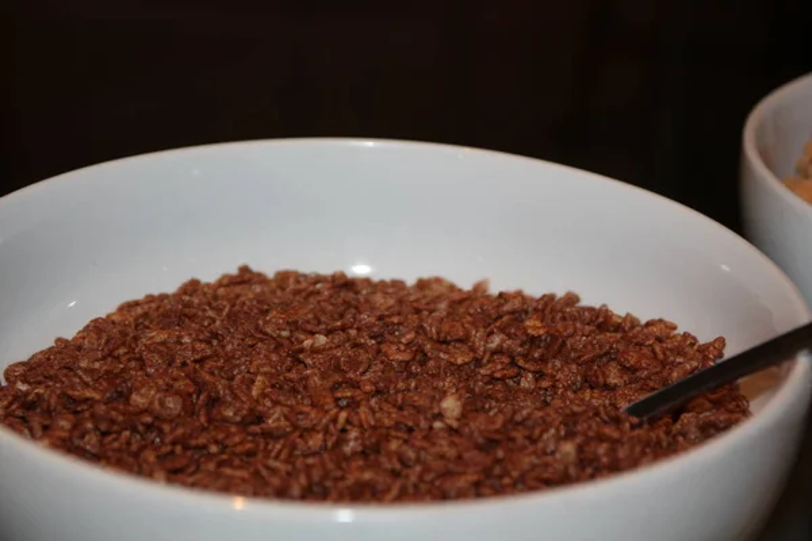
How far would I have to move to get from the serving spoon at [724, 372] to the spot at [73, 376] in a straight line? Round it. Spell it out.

twenty-three centimetres

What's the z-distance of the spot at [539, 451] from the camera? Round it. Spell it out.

fifty-two centimetres

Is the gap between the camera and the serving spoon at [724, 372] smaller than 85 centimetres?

yep

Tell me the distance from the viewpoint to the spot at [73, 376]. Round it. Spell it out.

fifty-eight centimetres

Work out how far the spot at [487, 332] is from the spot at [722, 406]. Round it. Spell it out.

nine centimetres

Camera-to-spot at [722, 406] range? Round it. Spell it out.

fifty-seven centimetres

